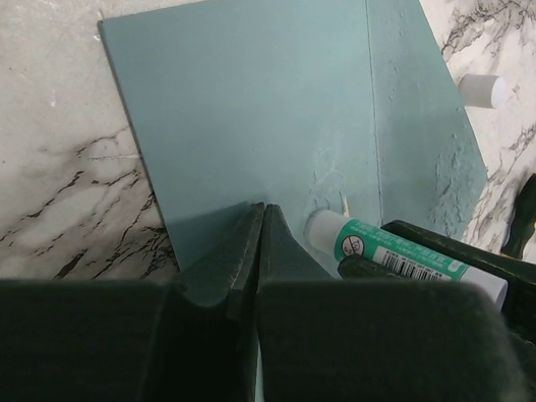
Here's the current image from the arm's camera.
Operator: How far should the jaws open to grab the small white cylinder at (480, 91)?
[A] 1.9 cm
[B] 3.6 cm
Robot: A
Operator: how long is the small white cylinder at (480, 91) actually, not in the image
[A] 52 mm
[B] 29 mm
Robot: B
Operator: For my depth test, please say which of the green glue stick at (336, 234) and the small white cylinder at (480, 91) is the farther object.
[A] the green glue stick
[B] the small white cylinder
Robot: B
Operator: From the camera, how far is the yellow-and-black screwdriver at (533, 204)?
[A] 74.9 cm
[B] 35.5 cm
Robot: B
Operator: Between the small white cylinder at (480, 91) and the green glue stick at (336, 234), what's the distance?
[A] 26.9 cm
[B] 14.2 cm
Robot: B
